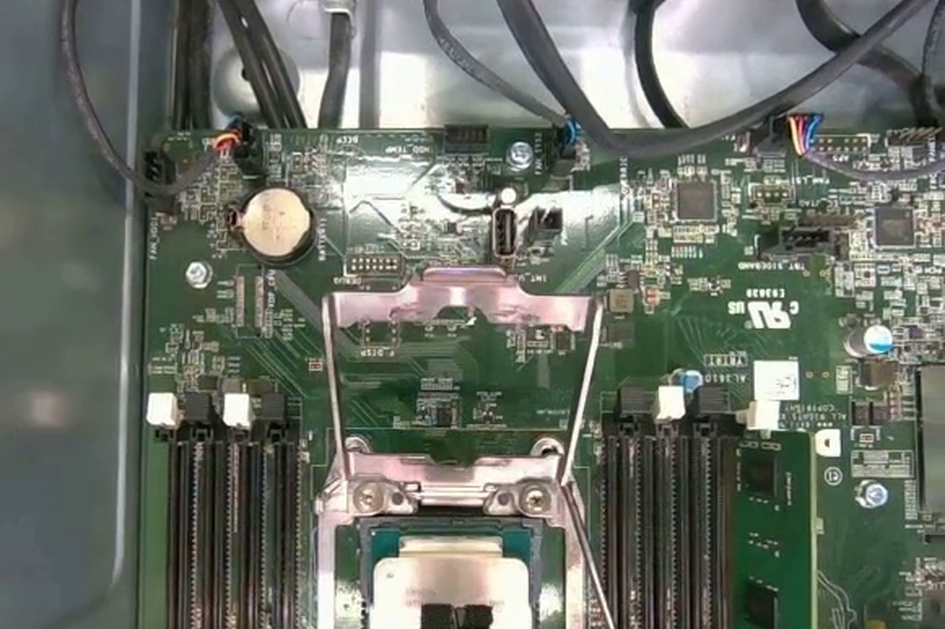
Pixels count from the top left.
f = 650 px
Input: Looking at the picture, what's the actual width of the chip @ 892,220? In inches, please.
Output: roughly 0.5 inches
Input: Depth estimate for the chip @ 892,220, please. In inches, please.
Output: The chip @ 892,220 sits about 7.3 inches away.
